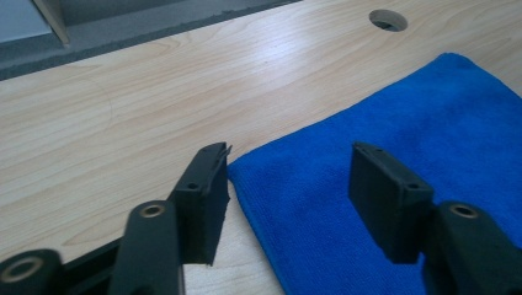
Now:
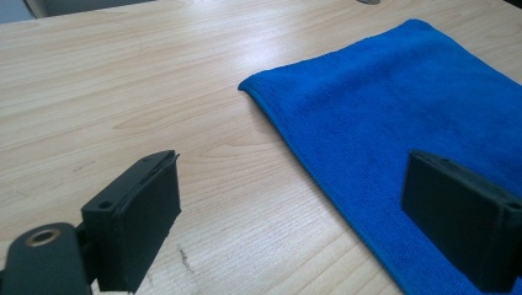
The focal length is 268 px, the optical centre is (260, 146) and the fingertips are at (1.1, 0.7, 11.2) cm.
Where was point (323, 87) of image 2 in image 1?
[327, 176]
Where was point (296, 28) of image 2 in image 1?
[300, 75]
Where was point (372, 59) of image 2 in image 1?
[393, 124]
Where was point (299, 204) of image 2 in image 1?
out of view
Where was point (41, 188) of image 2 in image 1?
out of view
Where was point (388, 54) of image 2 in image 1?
[415, 115]
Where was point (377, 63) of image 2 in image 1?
[400, 130]
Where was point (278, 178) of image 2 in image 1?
out of view
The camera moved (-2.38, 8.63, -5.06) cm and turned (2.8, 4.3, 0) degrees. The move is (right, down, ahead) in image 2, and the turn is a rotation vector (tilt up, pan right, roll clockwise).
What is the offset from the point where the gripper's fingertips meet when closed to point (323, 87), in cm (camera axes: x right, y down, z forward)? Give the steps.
Match in image 1: (327, 176)
Lens distortion: small
Without the rotation = (327, 176) rotated by (-2.8, -4.3, 0) degrees = (306, 189)
Disparity in y = 189 - 87 = 102 px
Pixels from centre = 189 - 146 = 43 px
Depth = (focal length * move down - pixels from centre * move ahead) / disparity = (268 * 8.63 - 43 * (-5.06)) / 102 = (2312.84 - (-217.58)) / 102 = 2530.42 / 102 = 24.8 cm
Right of the camera = (x - centre x) * depth / focal length = (323 - 260) * 24.8 / 268 = 5.8 cm
Down from the camera = (y - centre y) * depth / focal length = (87 - 146) * 24.8 / 268 = -5.5 cm
Offset = (right, down, depth) - fingertips = (5.8, -5.5, 24.8) - (1.1, 0.7, 11.2) = (4.7, -6.2, 13.6) cm
Between the fingers? no
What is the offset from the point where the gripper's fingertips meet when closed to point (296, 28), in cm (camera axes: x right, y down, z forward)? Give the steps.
Match in image 1: (300, 75)
Lens distortion: small
Without the rotation = (300, 75) rotated by (-2.8, -4.3, 0) degrees = (279, 89)
Disparity in y = 89 - 28 = 61 px
Pixels from centre = 89 - 146 = -57 px
Depth = (focal length * move down - pixels from centre * move ahead) / disparity = (268 * 8.63 - (-57) * (-5.06)) / 61 = (2312.84 - 288.42) / 61 = 2024.42 / 61 = 33.2 cm
Right of the camera = (x - centre x) * depth / focal length = (296 - 260) * 33.2 / 268 = 4.5 cm
Down from the camera = (y - centre y) * depth / focal length = (28 - 146) * 33.2 / 268 = -14.6 cm
Offset = (right, down, depth) - fingertips = (4.5, -14.6, 33.2) - (1.1, 0.7, 11.2) = (3.4, -15.3, 22.0) cm
Between the fingers? no
